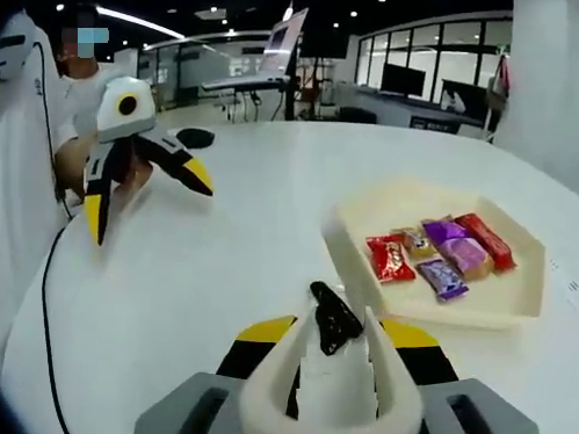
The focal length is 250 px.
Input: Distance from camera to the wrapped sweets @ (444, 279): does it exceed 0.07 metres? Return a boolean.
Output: true
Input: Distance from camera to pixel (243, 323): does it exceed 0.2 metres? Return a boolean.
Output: false
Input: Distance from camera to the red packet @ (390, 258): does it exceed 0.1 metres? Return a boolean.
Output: true
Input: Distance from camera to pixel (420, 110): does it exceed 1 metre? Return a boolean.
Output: true
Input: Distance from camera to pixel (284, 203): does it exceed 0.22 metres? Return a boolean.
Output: true
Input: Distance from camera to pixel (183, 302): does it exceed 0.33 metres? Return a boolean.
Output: false
